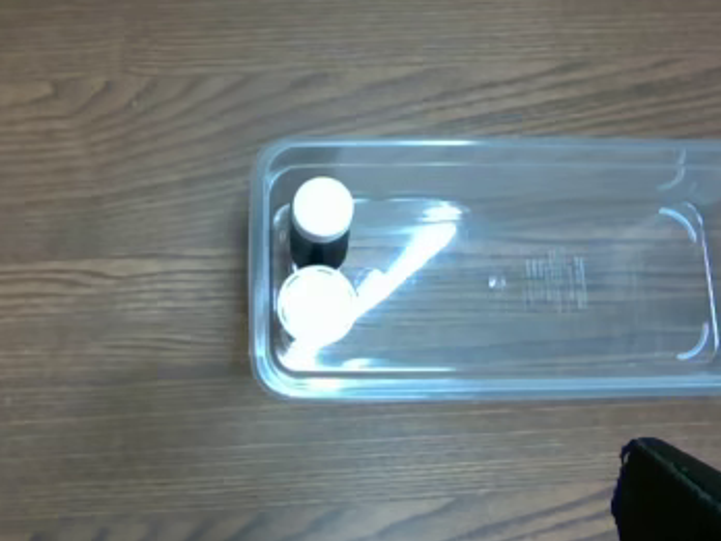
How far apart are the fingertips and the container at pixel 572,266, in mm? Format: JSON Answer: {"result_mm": 396}
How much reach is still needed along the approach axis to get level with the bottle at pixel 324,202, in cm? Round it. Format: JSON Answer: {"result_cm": 22}
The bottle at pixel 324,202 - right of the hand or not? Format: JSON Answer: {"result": true}
